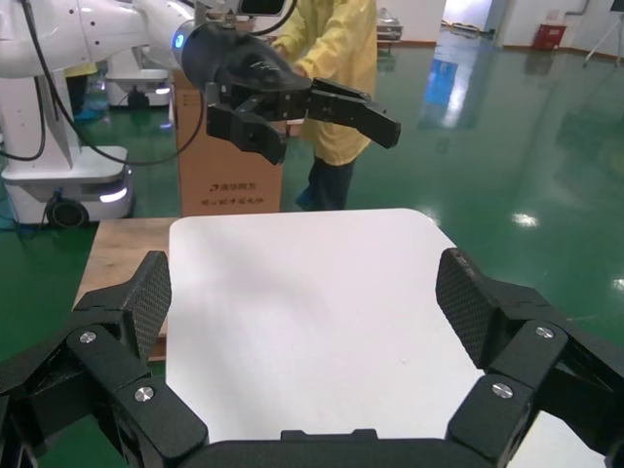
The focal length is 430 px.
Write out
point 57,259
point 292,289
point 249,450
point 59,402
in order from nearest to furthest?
point 249,450, point 59,402, point 292,289, point 57,259

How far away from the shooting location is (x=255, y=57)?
14.39 inches

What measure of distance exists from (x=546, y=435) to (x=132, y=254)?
1.498m

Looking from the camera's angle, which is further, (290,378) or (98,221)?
(98,221)

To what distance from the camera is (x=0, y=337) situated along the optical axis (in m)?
1.381

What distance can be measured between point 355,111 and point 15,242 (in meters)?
2.044

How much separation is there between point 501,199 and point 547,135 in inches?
48.50

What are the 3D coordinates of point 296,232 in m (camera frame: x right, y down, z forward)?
(-0.033, -0.003, 0.868)

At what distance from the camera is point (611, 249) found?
217.1 centimetres

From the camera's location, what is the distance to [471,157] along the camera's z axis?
3.021 m

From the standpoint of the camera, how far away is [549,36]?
5921mm

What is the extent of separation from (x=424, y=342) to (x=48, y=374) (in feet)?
1.972

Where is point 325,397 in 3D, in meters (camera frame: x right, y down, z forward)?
(0.016, 0.211, 0.550)

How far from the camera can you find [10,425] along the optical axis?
0.246ft

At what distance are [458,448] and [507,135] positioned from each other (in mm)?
3704

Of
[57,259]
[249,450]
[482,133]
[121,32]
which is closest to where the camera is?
[249,450]

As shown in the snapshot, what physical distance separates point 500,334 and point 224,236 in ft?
2.526

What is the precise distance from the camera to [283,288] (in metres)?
0.726

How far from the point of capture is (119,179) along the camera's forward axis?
1.982m

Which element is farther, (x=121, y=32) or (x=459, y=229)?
(x=459, y=229)

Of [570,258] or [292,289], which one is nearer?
[292,289]

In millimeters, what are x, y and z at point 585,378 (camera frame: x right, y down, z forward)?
(60, 32, 97)

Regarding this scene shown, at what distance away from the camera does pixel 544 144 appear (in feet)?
10.636
